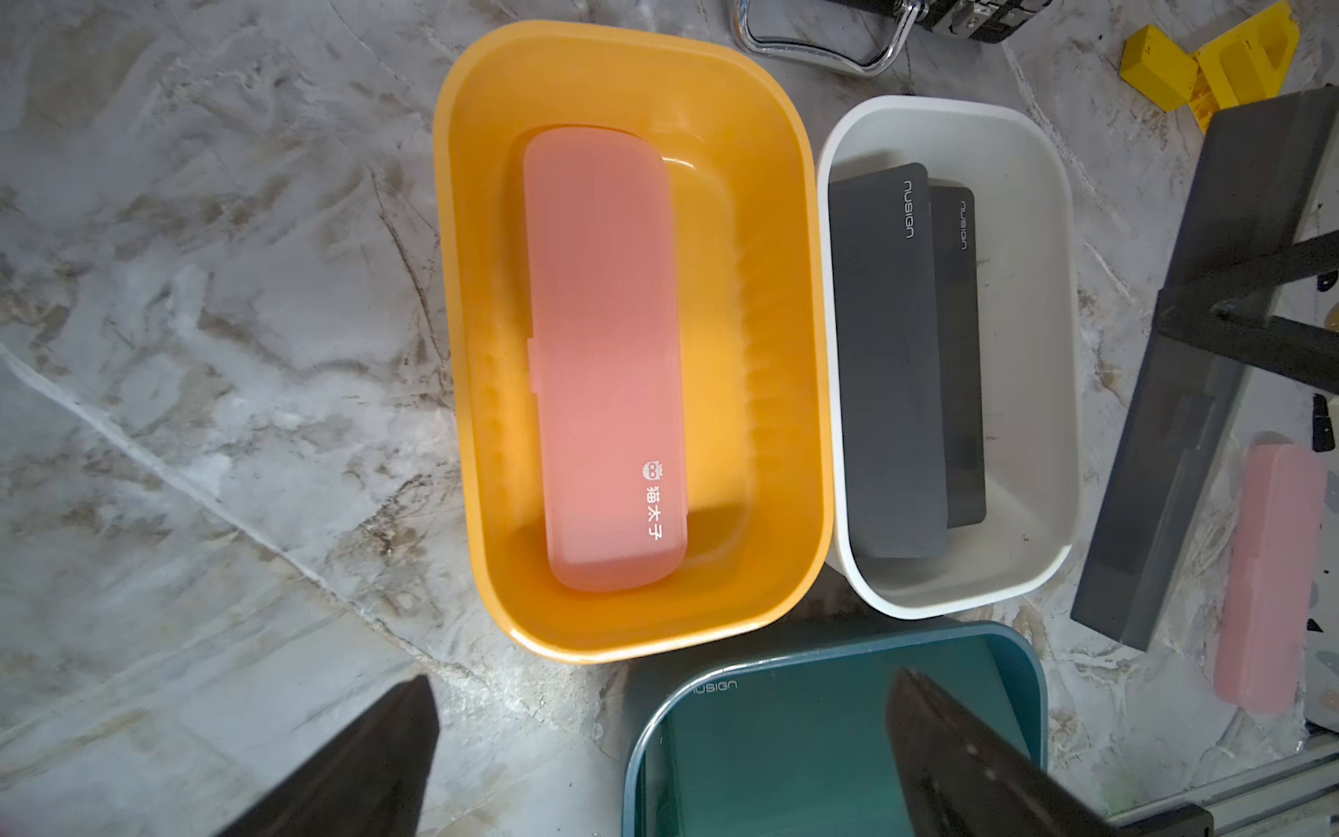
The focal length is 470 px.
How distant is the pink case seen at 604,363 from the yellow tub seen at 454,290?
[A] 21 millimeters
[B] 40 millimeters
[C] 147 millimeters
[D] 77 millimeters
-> [D] 77 millimeters
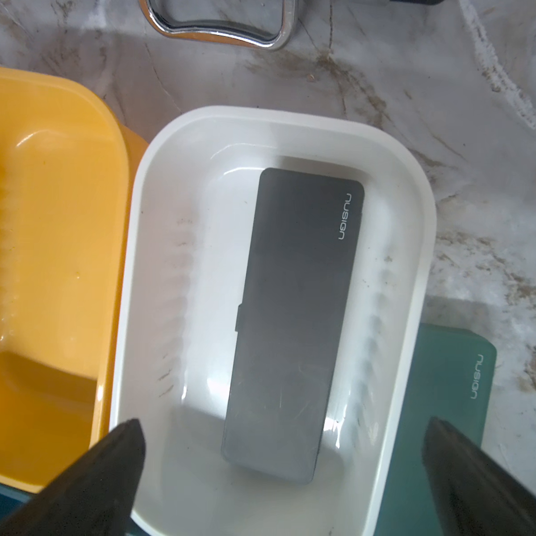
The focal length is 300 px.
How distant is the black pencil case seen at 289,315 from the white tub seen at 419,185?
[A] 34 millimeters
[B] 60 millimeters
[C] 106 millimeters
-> [C] 106 millimeters
